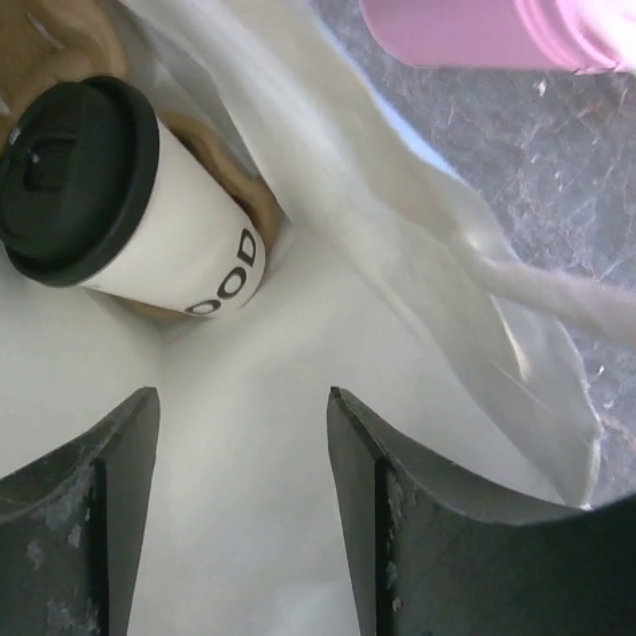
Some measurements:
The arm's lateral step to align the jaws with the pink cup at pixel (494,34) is 101 mm right.
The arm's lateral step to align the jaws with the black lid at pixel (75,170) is 61 mm left.
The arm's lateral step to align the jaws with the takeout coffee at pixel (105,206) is 53 mm left.
